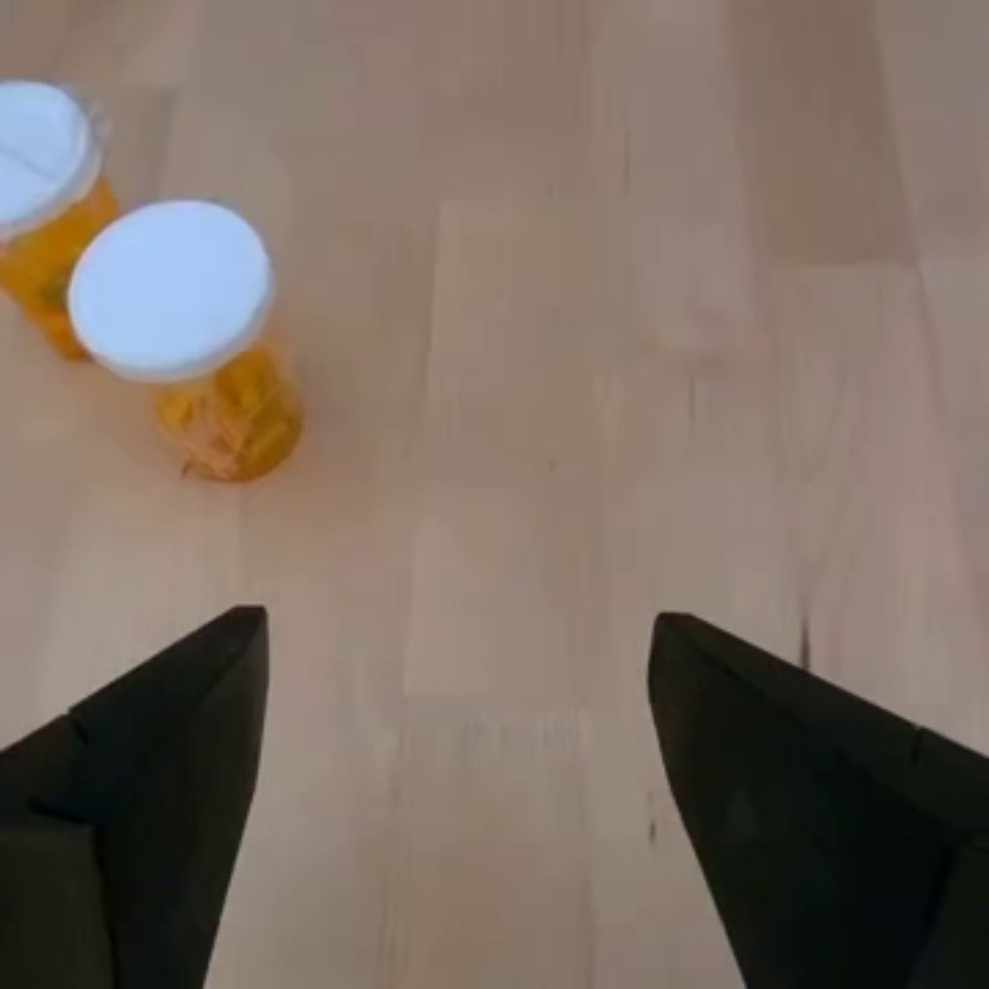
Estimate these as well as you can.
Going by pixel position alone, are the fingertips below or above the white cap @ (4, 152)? The fingertips appear below the white cap @ (4, 152) in the image.
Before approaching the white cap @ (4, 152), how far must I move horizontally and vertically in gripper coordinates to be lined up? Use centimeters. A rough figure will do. Move 10 cm left and 6 cm up.
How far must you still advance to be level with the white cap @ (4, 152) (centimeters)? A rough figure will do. Something like 13 cm.
